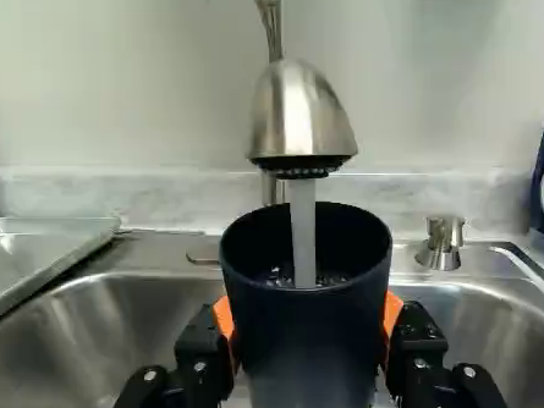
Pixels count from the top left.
Give me the depth of the spot at pixel x=391, y=59.
1. 64.3 cm
2. 22.4 cm
3. 108.9 cm
4. 38.0 cm
4
Give me the depth of the spot at pixel x=540, y=263.
1. 31.1 cm
2. 45.3 cm
3. 21.3 cm
1
Give me the depth of the spot at pixel x=518, y=364.
1. 112.5 cm
2. 23.4 cm
3. 51.3 cm
2
Give me the depth of the spot at pixel x=440, y=253.
1. 18.2 cm
2. 32.4 cm
2
Give me the depth of the spot at pixel x=489, y=53.
1. 35.3 cm
2. 7.2 cm
3. 12.2 cm
4. 20.8 cm
1
Give me the depth of the spot at pixel x=86, y=29.
1. 44.7 cm
2. 68.6 cm
1
Is the spot at pixel x=494, y=209 at less than 65 cm from the camera?
1. No
2. Yes
2
Based on this photo, what's the distance between the spot at pixel x=494, y=209 and the spot at pixel x=540, y=263?
1. 5.6 cm
2. 16.3 cm
3. 9.5 cm
4. 27.8 cm
3
